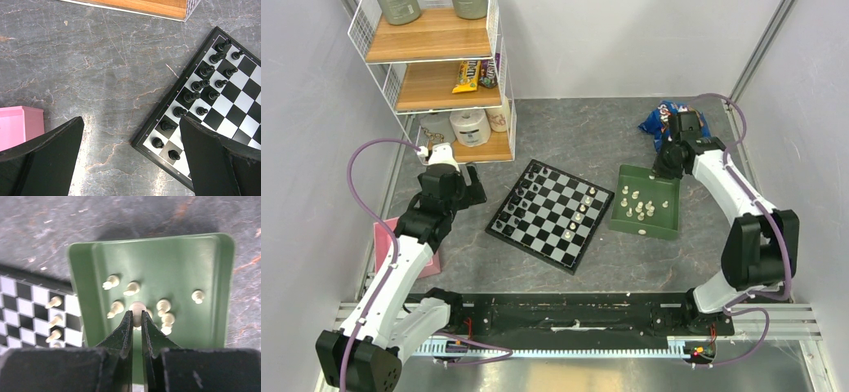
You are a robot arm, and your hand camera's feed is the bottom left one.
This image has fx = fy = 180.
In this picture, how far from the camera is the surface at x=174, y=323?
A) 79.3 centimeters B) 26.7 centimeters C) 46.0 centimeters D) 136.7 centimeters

B

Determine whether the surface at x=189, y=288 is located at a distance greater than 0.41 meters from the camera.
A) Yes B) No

B

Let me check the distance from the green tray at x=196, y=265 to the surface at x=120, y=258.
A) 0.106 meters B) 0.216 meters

A

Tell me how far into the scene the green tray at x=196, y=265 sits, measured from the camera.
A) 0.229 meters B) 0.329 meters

A

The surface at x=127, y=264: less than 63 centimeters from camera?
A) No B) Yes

B

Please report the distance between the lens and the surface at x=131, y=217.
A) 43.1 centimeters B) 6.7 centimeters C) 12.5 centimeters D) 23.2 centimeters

D

